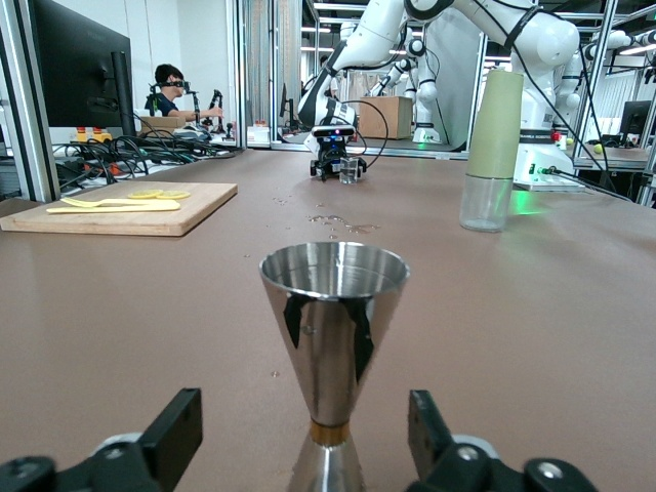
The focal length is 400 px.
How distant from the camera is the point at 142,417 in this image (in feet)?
0.70

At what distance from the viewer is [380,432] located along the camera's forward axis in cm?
21.0

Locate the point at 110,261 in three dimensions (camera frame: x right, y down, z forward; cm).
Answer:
(-24.2, 1.2, 43.1)

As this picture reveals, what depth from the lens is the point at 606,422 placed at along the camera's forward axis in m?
0.22

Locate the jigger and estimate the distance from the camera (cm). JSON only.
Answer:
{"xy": [334, 339], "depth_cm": 10.9}

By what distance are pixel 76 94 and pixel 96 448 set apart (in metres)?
1.27

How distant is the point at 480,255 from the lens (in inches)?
19.83

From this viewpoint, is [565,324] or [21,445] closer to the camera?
[21,445]

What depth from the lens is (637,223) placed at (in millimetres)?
712

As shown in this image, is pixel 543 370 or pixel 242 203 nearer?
pixel 543 370

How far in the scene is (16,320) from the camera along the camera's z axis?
30.4 cm

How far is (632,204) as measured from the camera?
89.2cm

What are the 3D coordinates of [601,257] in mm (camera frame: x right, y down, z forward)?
(352, 10, 514)

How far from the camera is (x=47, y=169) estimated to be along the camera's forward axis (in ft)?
2.16

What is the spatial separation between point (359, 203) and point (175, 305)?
501 millimetres

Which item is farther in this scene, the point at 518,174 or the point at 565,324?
the point at 518,174

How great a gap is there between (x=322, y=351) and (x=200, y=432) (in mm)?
74

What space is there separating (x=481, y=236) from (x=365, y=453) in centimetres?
46.0
